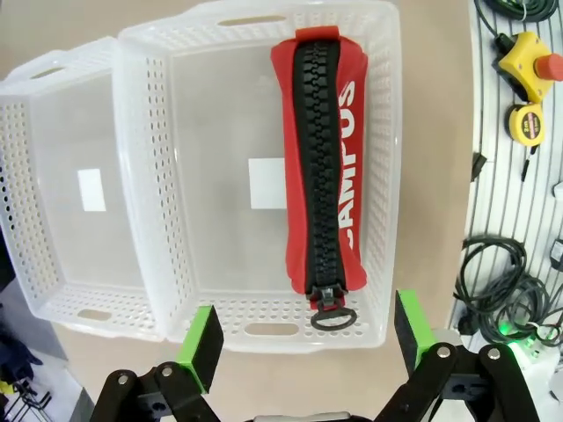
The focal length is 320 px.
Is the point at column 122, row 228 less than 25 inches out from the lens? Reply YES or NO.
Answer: YES.
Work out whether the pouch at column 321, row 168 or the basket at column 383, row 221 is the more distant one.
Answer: The basket.
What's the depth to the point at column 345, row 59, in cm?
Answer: 19.7 centimetres.
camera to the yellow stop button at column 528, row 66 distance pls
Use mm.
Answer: 301 millimetres.
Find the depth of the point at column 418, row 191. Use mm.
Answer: 298 millimetres.
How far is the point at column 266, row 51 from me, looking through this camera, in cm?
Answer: 26.4 centimetres.
